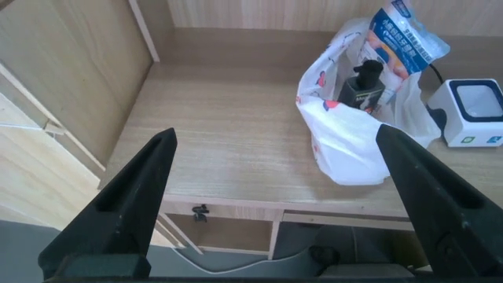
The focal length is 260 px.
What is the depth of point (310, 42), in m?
0.636
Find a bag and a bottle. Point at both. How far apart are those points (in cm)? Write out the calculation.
Bag: at (343, 126), depth ≈ 36.4 cm
Bottle: at (364, 86), depth ≈ 41.0 cm
Offset across the image ≈ 8.3 cm
Depth offset = 41.0 − 36.4 = 4.6 cm
Straight-line distance = √(offset across the image² + depth offset²) = √(8.3² + 4.6²) = 9.5 cm
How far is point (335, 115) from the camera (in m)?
0.366
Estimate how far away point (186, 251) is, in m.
1.026
